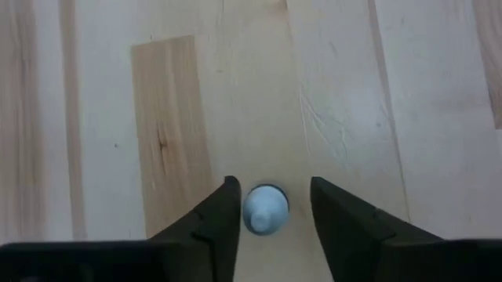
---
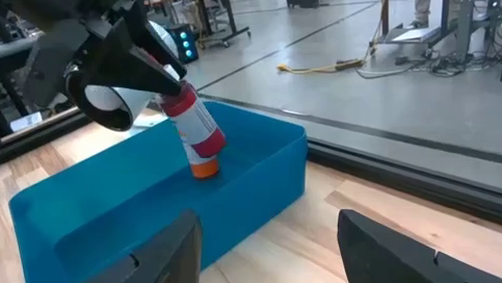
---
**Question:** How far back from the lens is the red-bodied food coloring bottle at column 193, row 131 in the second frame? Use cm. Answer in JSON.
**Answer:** {"answer_cm": 32.6}

